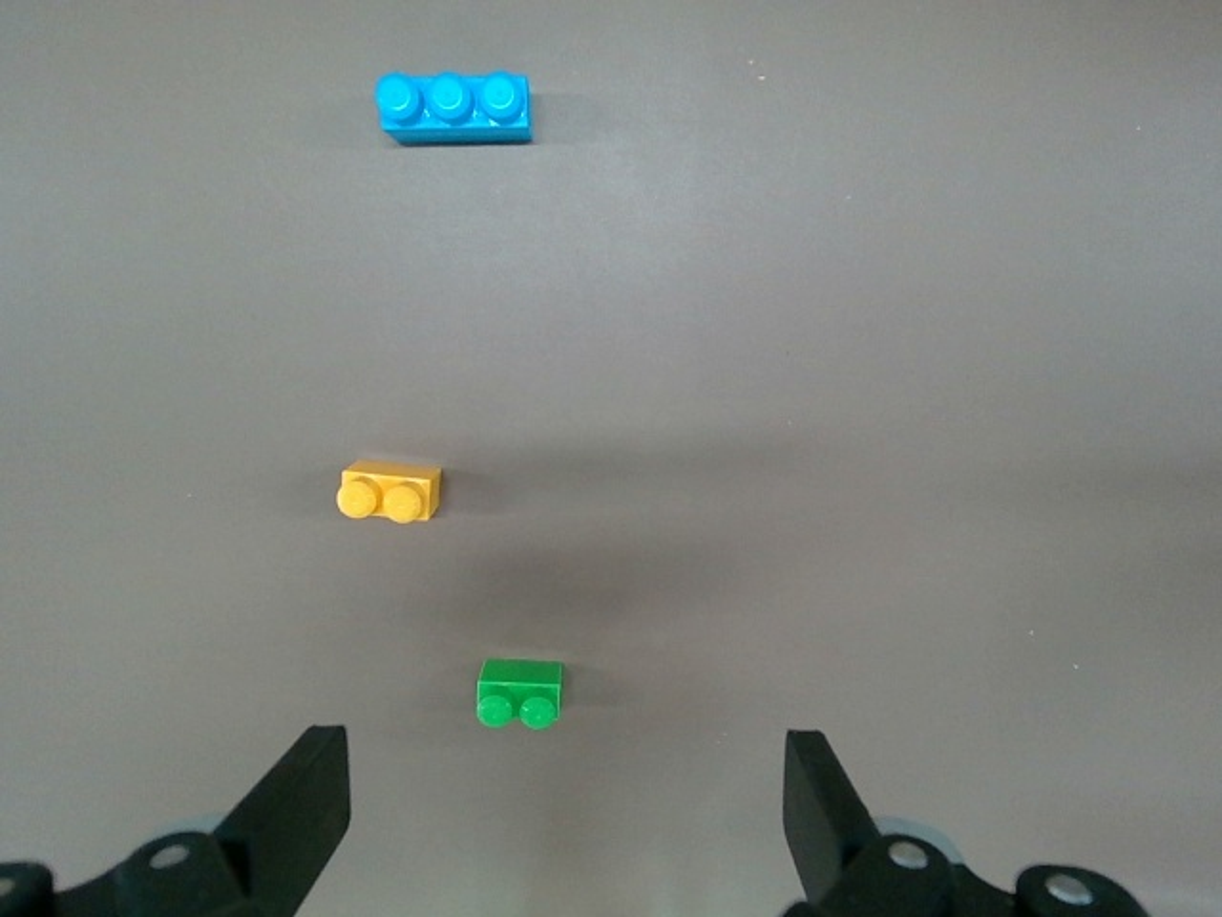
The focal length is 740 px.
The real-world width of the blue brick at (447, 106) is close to 44 millimeters.
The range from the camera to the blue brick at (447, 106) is 459 millimeters.
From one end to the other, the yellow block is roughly 66 millimeters.
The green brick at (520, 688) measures 62 millimeters across.
